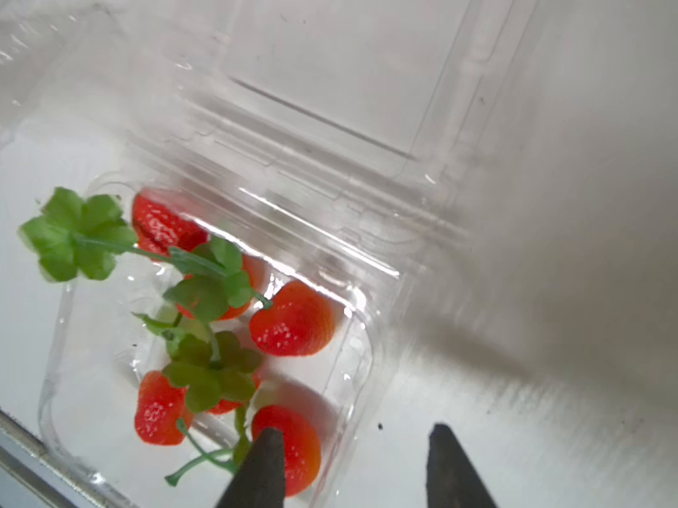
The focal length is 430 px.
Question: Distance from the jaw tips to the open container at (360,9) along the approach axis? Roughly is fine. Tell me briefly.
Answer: About 8 cm.

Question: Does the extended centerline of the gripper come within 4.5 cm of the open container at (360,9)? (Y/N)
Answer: N

